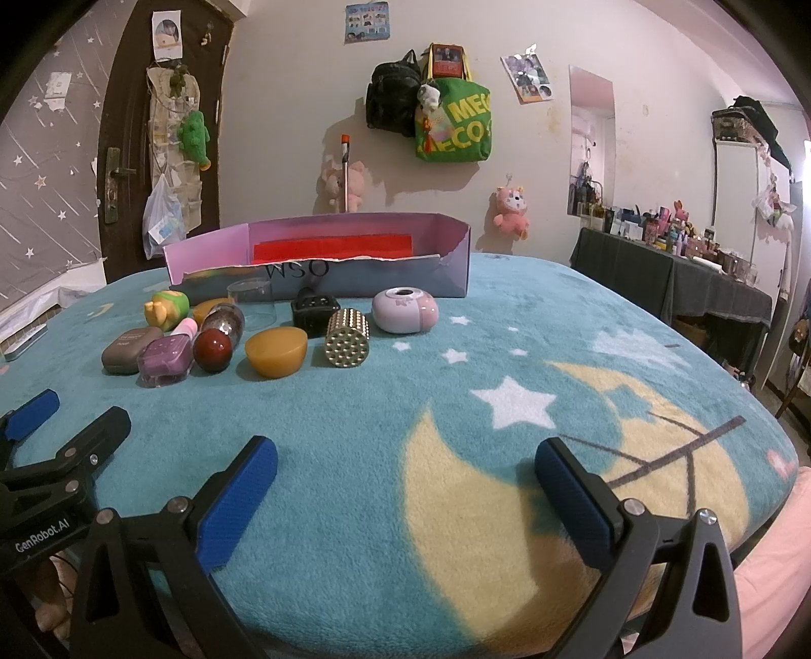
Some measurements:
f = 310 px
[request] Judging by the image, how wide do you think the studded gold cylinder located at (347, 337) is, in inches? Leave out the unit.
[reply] 1.0
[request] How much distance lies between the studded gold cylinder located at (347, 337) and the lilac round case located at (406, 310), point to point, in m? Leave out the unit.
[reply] 0.051
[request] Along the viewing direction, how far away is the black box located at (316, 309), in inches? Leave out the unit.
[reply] 8.0
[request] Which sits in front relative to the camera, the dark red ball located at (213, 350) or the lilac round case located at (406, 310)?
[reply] dark red ball
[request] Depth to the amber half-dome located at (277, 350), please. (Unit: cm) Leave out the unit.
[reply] 15.8
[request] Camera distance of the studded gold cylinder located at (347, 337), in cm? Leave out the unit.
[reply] 16.8
